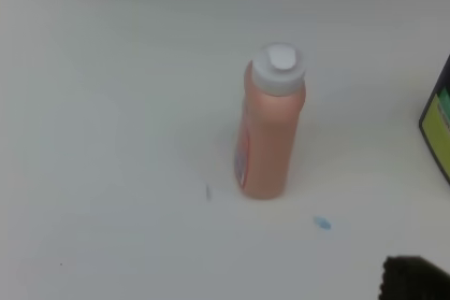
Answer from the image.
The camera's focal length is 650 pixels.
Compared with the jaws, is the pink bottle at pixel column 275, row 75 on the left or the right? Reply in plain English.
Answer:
From the hand's current position, the pink bottle at pixel column 275, row 75 is to the right.
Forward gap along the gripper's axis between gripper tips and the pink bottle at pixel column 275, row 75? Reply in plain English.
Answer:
The forward distance from the fingertips along the gripper's pointing direction to the pink bottle at pixel column 275, row 75 is 22.1cm.
